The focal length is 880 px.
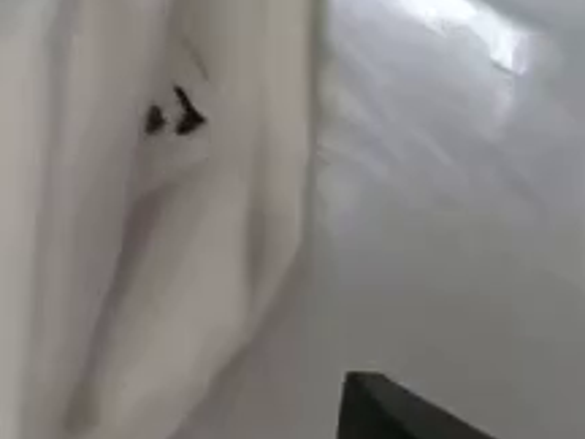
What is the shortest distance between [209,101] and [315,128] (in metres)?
0.02

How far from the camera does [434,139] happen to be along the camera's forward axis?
0.481 feet

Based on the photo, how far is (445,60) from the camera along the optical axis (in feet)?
0.48

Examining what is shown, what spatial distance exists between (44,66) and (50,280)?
3.3 cm

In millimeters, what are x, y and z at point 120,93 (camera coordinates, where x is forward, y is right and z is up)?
(136, -27, 20)

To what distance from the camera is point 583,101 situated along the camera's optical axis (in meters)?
0.14

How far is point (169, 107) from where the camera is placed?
0.474 feet

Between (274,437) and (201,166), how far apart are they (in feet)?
0.15

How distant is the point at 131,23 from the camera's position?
0.14m

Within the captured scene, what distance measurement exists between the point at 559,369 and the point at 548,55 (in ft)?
0.15

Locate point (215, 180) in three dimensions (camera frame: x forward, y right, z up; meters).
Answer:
(0.148, -0.013, 0.006)

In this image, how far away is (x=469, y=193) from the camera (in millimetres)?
145

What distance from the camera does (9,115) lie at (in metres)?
0.13

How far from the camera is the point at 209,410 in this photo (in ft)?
0.49

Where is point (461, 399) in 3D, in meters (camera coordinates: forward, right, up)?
(0.144, 0.025, -0.028)

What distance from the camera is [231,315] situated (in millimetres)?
146

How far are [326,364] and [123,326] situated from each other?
34 millimetres
